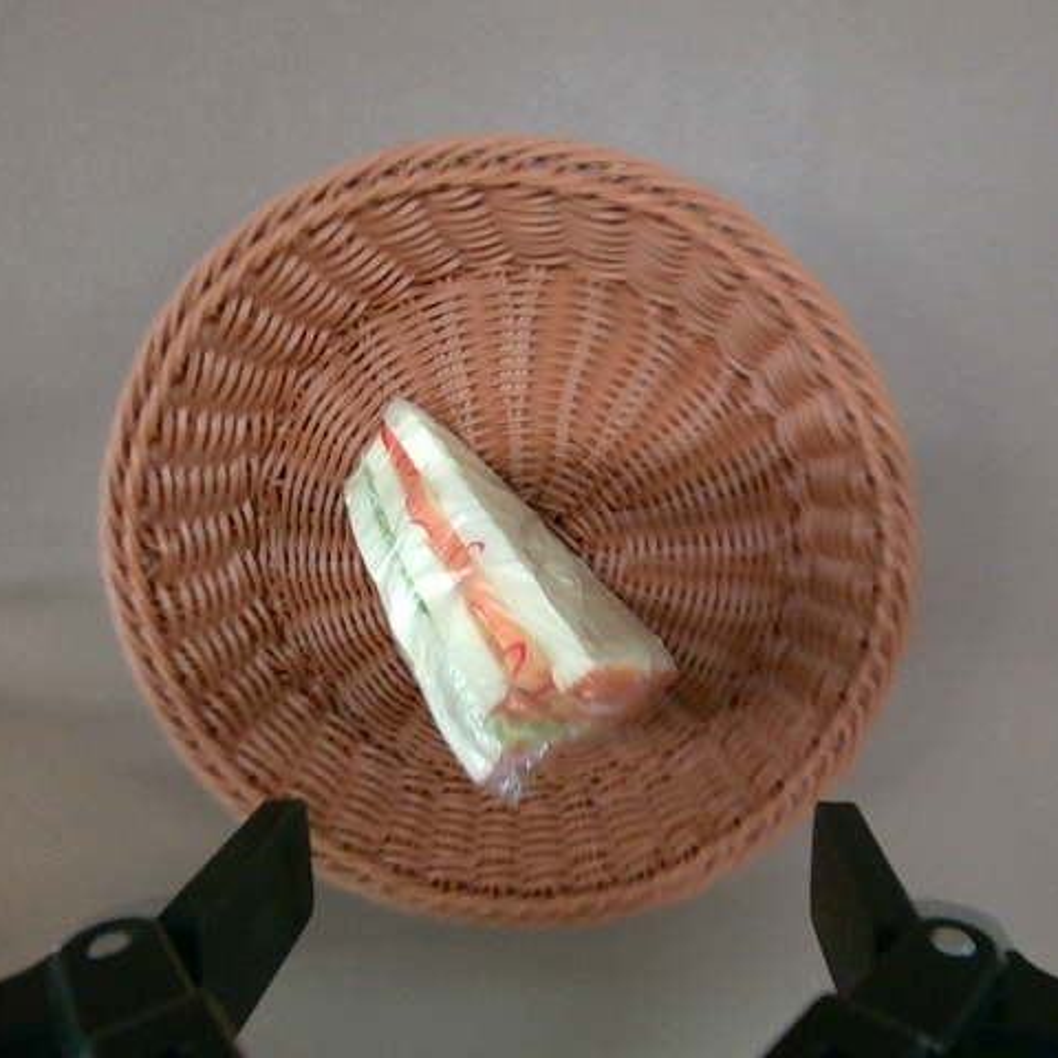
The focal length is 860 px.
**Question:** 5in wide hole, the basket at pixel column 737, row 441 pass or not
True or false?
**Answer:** False.

